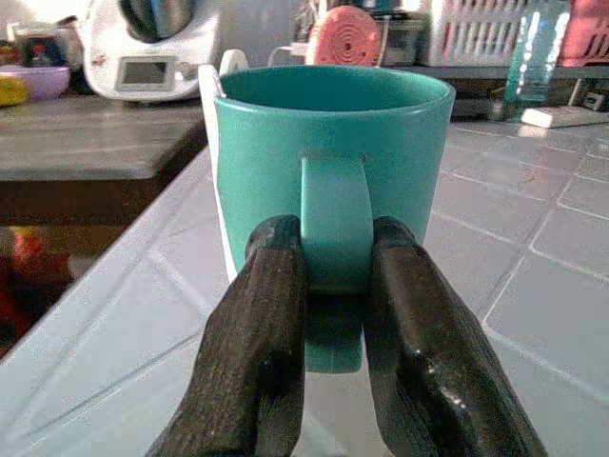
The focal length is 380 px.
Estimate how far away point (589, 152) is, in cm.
50.8
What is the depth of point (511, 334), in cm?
20.1
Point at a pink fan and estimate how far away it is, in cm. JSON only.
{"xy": [344, 35], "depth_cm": 67.5}
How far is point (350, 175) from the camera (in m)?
0.089
